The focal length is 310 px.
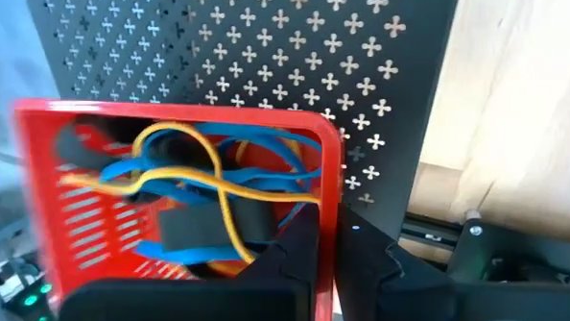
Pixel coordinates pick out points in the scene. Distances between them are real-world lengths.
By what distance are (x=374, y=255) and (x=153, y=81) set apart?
0.157 m

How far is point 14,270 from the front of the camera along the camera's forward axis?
2752mm

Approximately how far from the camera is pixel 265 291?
35 mm

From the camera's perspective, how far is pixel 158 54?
0.548 ft

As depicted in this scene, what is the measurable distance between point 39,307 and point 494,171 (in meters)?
3.245

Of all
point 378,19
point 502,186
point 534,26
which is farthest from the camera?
point 502,186

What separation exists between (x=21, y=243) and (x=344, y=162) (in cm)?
357.6

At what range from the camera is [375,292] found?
0.197 ft

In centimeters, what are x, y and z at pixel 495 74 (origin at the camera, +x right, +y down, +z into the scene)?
(16.6, -6.8, 23.8)

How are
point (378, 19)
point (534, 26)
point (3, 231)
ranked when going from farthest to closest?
point (3, 231), point (534, 26), point (378, 19)

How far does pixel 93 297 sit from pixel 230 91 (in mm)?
133

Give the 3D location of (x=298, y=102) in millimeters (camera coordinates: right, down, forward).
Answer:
(7, -27, 147)

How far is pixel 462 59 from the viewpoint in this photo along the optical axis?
243mm

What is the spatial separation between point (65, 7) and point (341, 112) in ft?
0.543

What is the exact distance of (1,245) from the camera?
274.6 centimetres

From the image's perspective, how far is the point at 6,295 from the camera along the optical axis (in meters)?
2.495

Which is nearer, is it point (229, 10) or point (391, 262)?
point (391, 262)

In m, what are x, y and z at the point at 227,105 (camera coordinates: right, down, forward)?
(-0.030, -0.029, 0.163)

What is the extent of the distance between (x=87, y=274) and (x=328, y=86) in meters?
0.154

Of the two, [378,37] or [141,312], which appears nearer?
[141,312]

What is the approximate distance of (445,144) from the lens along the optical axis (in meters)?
0.276

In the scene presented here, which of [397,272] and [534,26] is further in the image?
[534,26]

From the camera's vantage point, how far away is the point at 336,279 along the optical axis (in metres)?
0.092
